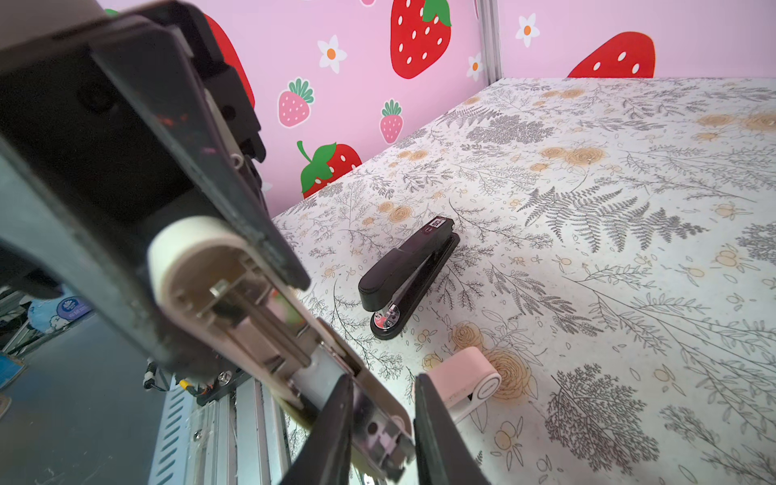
If the screen darkens row by row starting at the bottom, which of the pink mini stapler at pixel 462,382 or the black stapler at pixel 409,273 goes dark first?
[A] the pink mini stapler [B] the black stapler
=> [A] the pink mini stapler
If your eyes travel down the frame, which of the black stapler at pixel 409,273 or the pink mini stapler at pixel 462,382 is the final one they meet?
[A] the pink mini stapler [B] the black stapler
=> [A] the pink mini stapler
